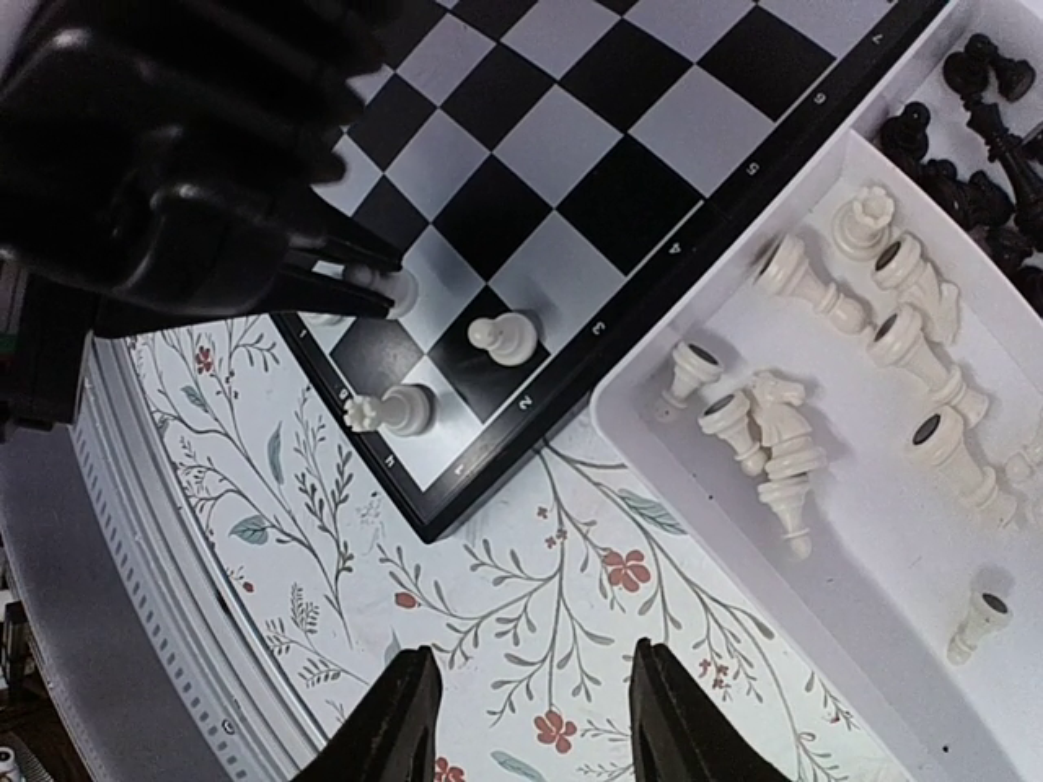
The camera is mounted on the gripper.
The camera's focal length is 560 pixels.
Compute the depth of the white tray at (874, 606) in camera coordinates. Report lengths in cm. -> 14cm
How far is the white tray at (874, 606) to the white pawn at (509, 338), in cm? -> 14cm
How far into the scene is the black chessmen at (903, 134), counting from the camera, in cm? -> 12cm
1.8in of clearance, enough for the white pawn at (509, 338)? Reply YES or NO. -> YES
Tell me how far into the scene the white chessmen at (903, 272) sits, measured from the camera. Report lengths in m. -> 0.12m
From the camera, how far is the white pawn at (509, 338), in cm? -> 16cm
